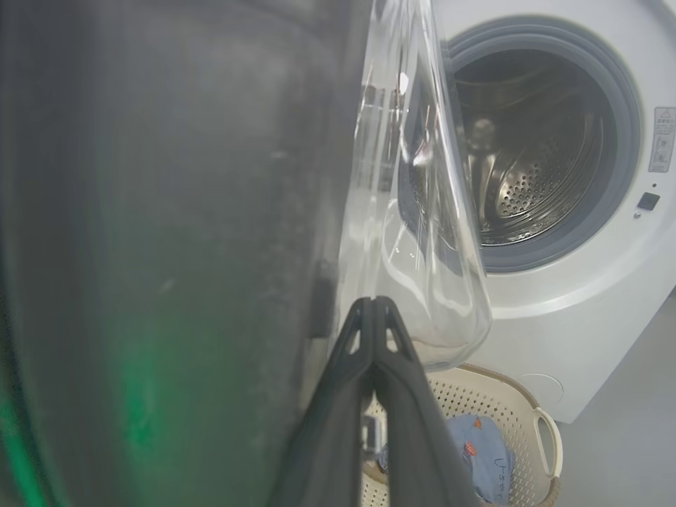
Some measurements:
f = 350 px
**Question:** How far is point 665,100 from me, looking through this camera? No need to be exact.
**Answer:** The camera is separated from point 665,100 by 35 centimeters.

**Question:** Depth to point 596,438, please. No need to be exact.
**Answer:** From the look of it, point 596,438 is 60 centimeters from the camera.

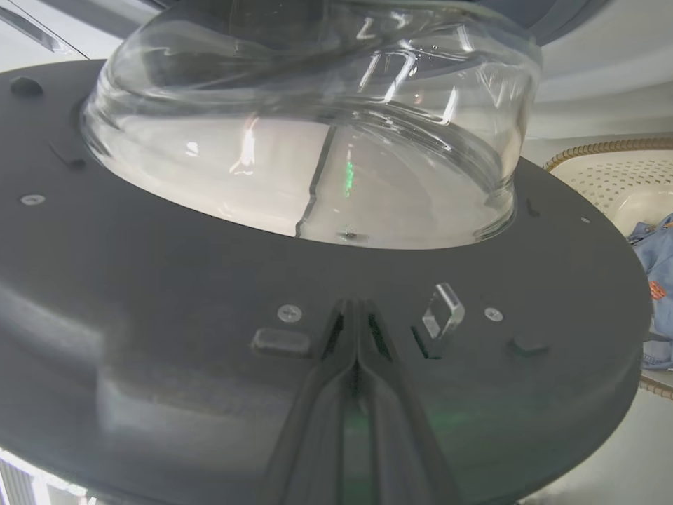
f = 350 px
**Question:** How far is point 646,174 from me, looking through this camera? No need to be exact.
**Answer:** The camera is separated from point 646,174 by 40 centimeters.

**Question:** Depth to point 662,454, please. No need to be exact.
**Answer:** From the look of it, point 662,454 is 41 centimeters from the camera.

